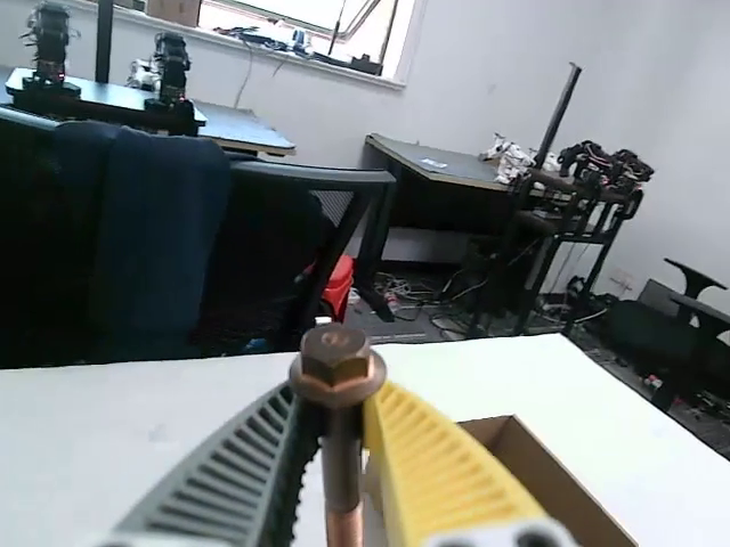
If I drew a straight line from pixel (430, 94) to the bolt at pixel (339, 438), how long would it be?
[A] 7.63 m
[B] 2.59 m
[C] 5.32 m
[D] 3.72 m
B
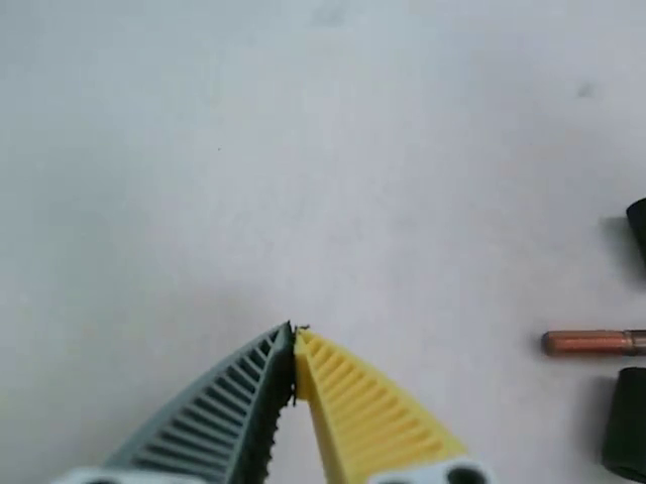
If I drew a straight line from the sleeve at pixel (626, 422) to pixel (452, 463), how long would it be?
[A] 0.11 m
[B] 0.06 m
A
